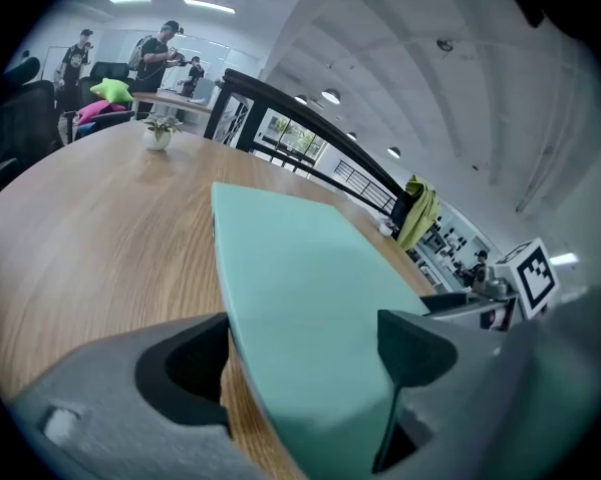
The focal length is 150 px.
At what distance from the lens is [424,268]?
9.731 feet

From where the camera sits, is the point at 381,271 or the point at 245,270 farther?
the point at 381,271

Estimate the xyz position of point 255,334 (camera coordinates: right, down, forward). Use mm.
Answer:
(-22, 45, 64)

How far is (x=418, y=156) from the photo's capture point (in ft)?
15.030

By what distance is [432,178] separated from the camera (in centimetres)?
420.0

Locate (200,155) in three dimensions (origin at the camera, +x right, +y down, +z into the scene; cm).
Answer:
(-24.7, -20.6, 30.7)

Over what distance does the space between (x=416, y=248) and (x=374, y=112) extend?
5860mm

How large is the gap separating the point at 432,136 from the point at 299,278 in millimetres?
6497

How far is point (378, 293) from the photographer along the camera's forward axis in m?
0.117

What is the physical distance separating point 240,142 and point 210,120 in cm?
14.9

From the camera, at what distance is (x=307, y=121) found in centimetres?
54.3

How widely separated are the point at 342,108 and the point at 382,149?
2573 millimetres

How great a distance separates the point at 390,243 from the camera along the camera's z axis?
1.994 feet

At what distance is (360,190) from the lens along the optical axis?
6910 mm

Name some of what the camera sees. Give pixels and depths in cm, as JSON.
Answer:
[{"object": "board", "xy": [307, 310], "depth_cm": 8.6}]

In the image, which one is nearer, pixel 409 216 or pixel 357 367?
pixel 357 367

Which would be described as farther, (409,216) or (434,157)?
(434,157)

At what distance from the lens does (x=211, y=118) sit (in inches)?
17.19
